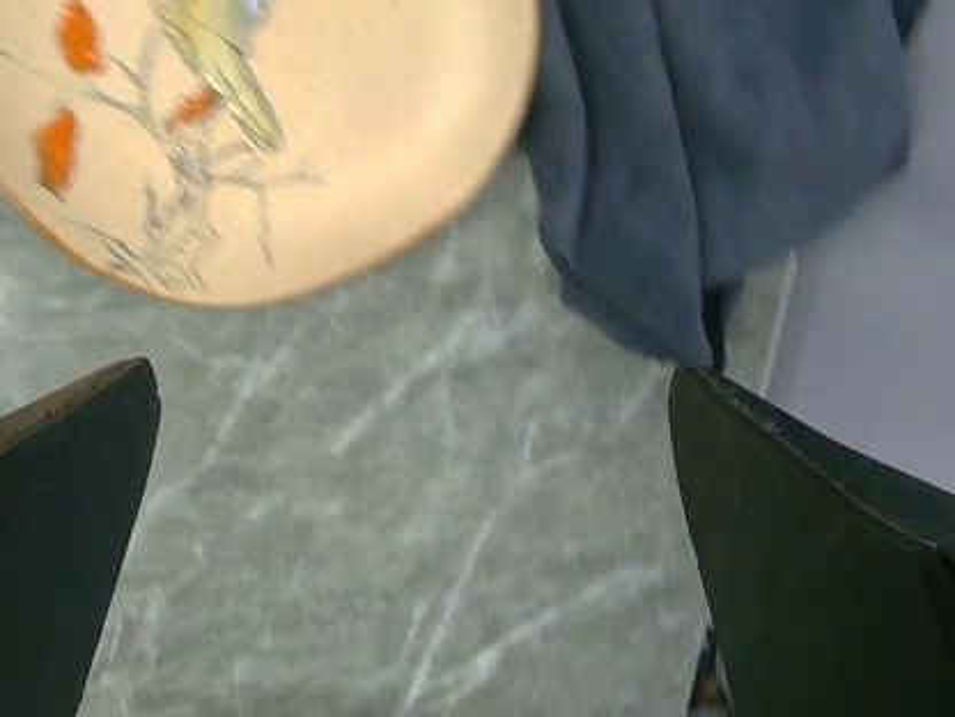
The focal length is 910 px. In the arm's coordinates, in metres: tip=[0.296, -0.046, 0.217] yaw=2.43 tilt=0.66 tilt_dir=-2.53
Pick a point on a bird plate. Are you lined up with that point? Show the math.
Bird plate: at (228, 1)
Going straight down, the gripper lands at: (332, 202)
Offset right in the image ~ -0.034 m
Offset up in the image ~ 0.071 m
Image right, in the arm's axes = (cos(yaw), sin(yaw)) = (cos(2.43), sin(2.43)) = (-0.757, 0.653)
Image up, in the arm's axes = (-sin(yaw), cos(yaw)) = (-0.653, -0.757)
Move = offset right * image right + offset up * image up = -0.034 * (-0.757, 0.653) + 0.071 * (-0.653, -0.757) = (-0.021, -0.076) m
New position = tip + move = (0.296, -0.046) + (-0.021, -0.076) = (0.275, -0.122) m
Distance to move = sqrt((-0.021)**2 + (-0.076)**2) = 0.079 m
Lined up (within 0.02 m)? 0.079 >= 0.02, so no
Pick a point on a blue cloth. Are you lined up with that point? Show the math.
Blue cloth: at (721, 24)
Going straight down, the gripper lands at: (332, 202)
Offset right in the image ~ 0.151 m
Offset up in the image ~ 0.063 m
Image right, in the arm's axes = (cos(yaw), sin(yaw)) = (cos(2.43), sin(2.43)) = (-0.757, 0.653)
Image up, in the arm's axes = (-sin(yaw), cos(yaw)) = (-0.653, -0.757)
Move = offset right * image right + offset up * image up = 0.151 * (-0.757, 0.653) + 0.063 * (-0.653, -0.757) = (-0.155, 0.051) m
New position = tip + move = (0.296, -0.046) + (-0.155, 0.051) = (0.141, 0.005) m
Distance to move = sqrt((-0.155)**2 + 0.051**2) = 0.163 m
Lined up (within 0.02 m)? 0.163 >= 0.02, so no
